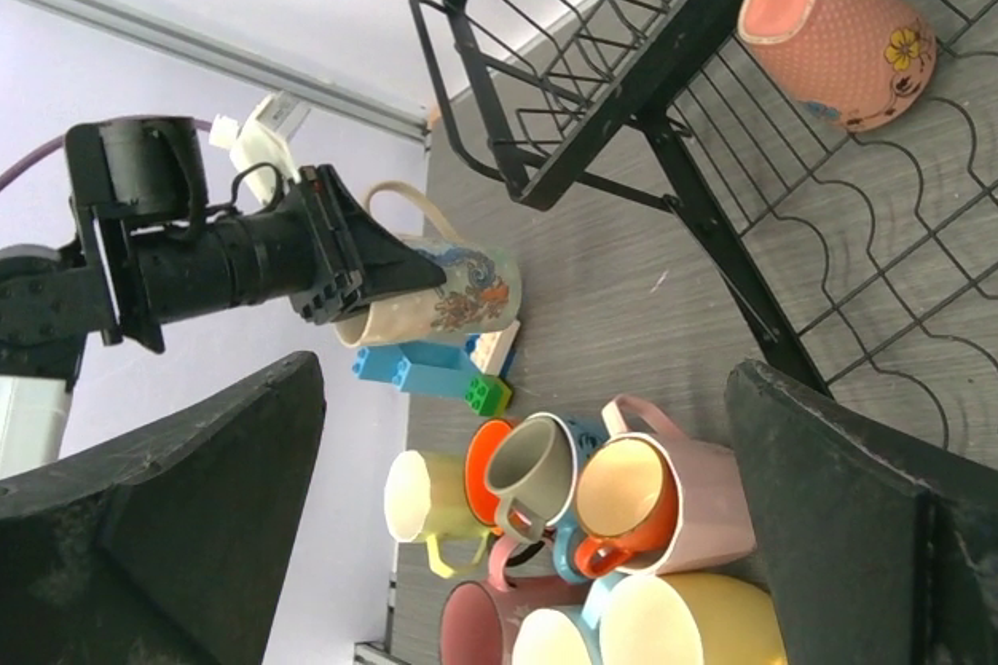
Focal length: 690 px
Coming at the pink mug at x=839, y=39 from the side opposite the gripper: is that from the left or right in the image?
Answer: Right.
To move the view from the pink mug at x=839, y=39 over to the orange mug at x=627, y=504, should the camera pan left or right?
Answer: Left.
